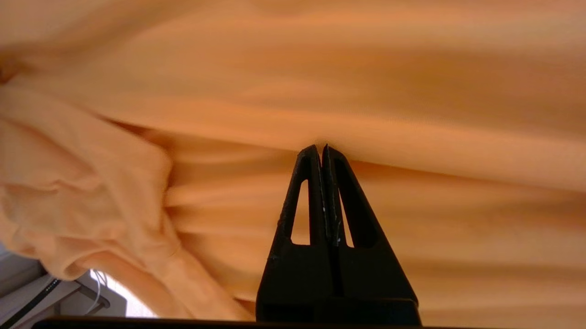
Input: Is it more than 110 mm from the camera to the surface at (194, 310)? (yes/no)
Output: Yes.
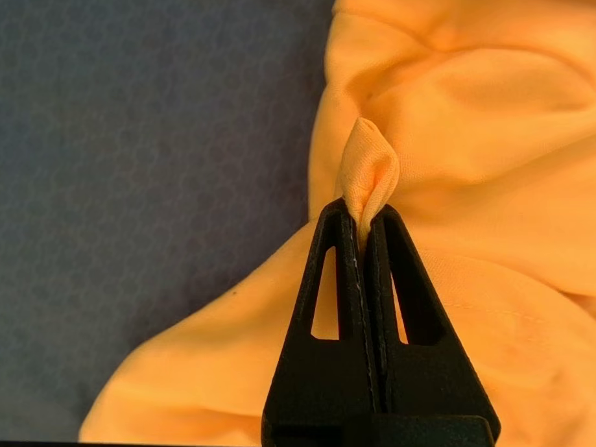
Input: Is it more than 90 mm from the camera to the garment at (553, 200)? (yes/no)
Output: Yes.
